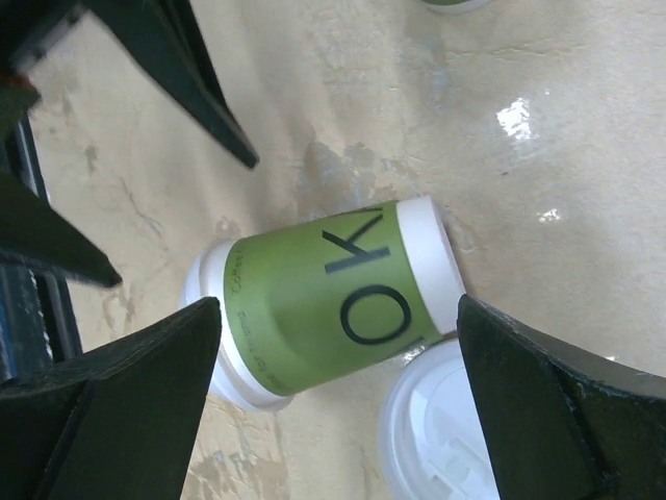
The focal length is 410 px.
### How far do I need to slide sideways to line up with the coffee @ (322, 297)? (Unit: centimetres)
0.6 cm left

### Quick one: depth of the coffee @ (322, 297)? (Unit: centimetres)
16.6 cm

